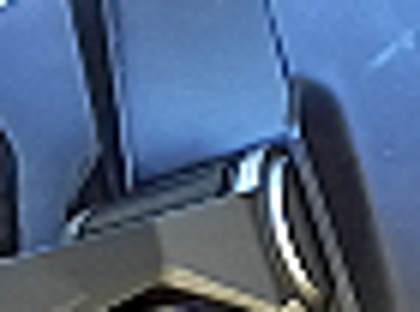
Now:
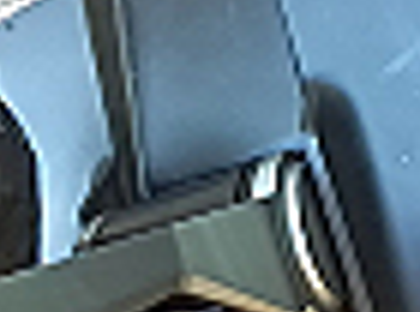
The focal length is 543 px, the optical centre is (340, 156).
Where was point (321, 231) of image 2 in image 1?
[302, 219]
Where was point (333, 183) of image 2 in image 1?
[316, 176]
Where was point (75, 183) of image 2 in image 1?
[59, 178]
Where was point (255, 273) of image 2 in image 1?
[237, 265]
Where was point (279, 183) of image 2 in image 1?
[261, 177]
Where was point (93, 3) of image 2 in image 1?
out of view
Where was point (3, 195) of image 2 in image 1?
out of view
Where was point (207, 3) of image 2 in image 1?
out of view
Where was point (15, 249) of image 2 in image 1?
out of view
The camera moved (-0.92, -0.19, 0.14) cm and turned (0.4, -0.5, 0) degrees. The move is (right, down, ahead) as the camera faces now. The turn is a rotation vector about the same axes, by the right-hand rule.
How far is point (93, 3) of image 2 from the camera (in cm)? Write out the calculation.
Match in image 1: out of view, so can't triangulate
Estimated depth ~ 56.3 cm
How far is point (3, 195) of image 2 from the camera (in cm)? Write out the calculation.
Match in image 1: out of view, so can't triangulate
Estimated depth ~ 32.8 cm
